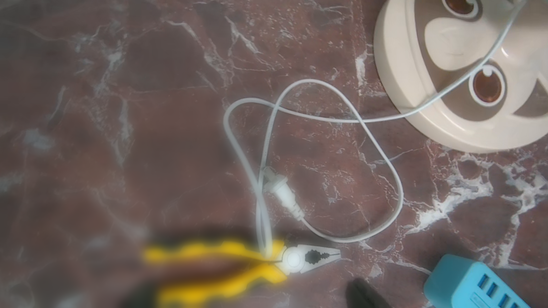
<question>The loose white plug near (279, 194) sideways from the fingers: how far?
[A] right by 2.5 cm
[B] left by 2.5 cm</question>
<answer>[A]</answer>
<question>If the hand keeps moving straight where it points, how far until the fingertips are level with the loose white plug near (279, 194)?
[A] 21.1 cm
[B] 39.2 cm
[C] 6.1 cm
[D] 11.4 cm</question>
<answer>[D]</answer>
